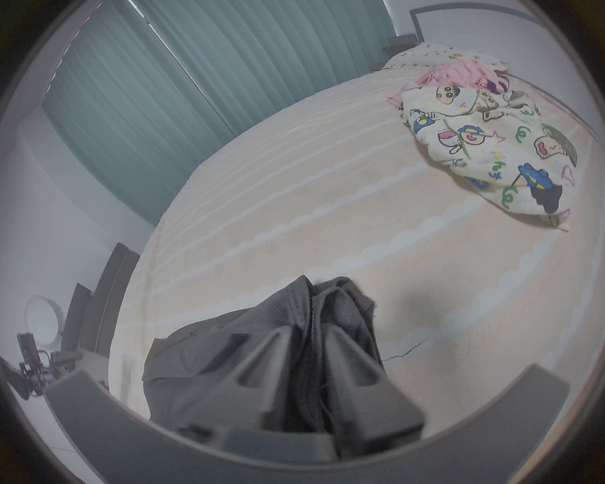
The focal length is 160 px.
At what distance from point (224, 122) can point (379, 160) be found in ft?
4.873

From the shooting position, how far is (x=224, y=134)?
1.168 m

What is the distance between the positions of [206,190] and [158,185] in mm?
1612

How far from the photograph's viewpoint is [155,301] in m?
0.257

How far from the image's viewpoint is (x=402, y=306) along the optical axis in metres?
0.099

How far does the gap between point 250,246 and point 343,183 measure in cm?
14.3

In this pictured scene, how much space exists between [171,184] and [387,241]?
2069 mm

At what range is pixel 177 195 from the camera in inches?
31.89

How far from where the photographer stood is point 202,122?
3.452 feet

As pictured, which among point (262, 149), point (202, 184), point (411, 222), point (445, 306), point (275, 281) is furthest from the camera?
point (202, 184)

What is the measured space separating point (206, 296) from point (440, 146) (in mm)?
326

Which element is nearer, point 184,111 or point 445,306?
point 445,306

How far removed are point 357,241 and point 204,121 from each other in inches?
63.84

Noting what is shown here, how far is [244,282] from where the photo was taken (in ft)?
0.581

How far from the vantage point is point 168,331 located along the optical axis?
192 millimetres

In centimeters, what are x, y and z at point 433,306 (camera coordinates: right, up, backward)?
(9.0, -4.3, -8.9)

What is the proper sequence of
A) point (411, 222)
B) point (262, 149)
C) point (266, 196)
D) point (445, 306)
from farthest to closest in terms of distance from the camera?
point (262, 149), point (266, 196), point (411, 222), point (445, 306)

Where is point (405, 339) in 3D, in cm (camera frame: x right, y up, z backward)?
(6.7, -6.3, -8.6)

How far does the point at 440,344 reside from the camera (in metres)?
0.074

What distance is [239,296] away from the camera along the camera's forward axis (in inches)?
6.63

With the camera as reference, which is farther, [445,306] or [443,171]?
[443,171]

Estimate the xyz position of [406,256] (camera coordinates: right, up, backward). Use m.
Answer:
(0.083, -0.011, -0.117)
